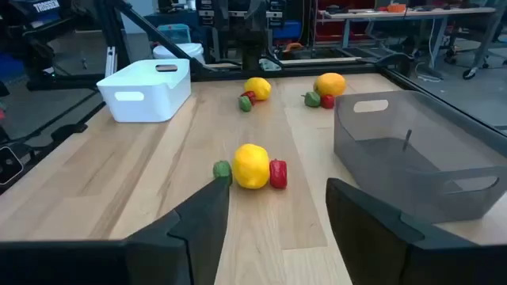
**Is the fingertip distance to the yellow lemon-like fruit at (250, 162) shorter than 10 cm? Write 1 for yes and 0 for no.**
0

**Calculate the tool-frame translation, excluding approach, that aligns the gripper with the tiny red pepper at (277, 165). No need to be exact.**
Right: 2 cm, down: 9 cm.

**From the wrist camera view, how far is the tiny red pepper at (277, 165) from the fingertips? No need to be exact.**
23 cm.

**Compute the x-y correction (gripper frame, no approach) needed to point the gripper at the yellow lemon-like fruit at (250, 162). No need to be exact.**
Left: 2 cm, down: 8 cm.

